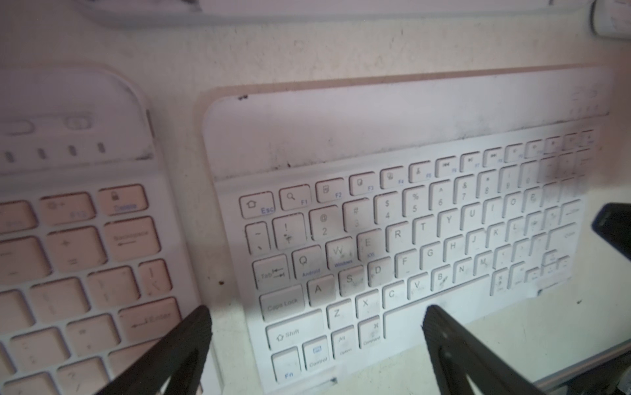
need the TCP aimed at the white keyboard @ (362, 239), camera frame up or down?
Up.

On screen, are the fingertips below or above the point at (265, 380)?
Above.

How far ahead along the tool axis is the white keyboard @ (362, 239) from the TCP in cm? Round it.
4cm.

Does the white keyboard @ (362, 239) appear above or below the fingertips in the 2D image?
Above.

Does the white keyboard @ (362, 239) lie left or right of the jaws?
Right.

